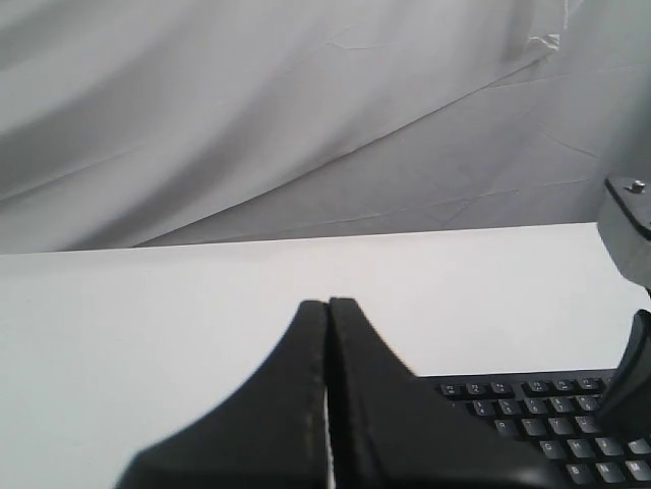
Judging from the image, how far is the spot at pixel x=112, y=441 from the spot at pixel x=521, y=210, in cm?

63.6cm

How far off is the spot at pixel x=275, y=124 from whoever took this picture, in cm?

69.9cm

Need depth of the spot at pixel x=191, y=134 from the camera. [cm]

71.3cm

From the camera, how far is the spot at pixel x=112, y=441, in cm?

31.8cm

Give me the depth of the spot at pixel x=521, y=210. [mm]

760mm

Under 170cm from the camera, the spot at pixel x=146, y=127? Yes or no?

yes

